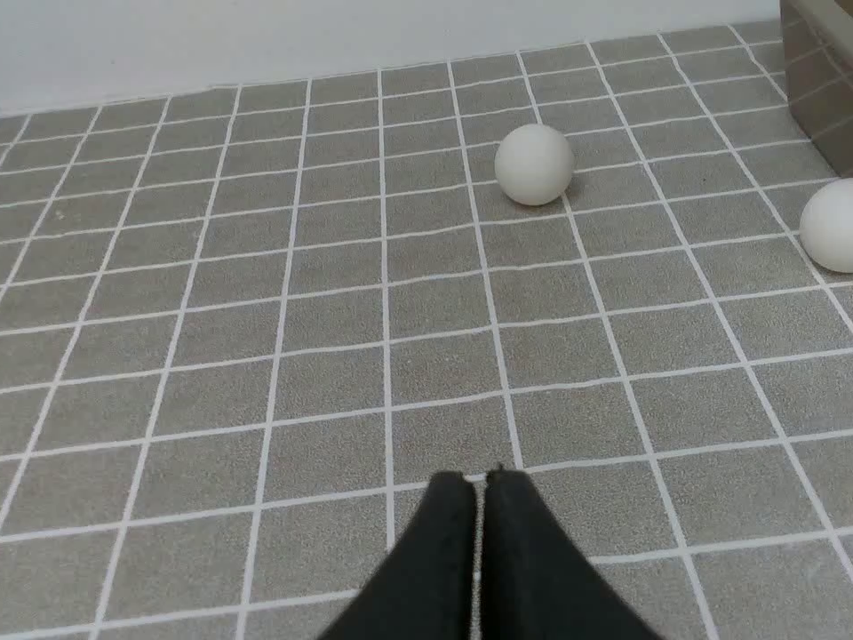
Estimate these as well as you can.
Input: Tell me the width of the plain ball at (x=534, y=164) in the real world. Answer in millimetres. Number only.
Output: 40
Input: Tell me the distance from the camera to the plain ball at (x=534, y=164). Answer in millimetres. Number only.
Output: 391
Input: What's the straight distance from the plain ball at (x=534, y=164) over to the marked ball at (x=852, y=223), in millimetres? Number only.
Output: 143
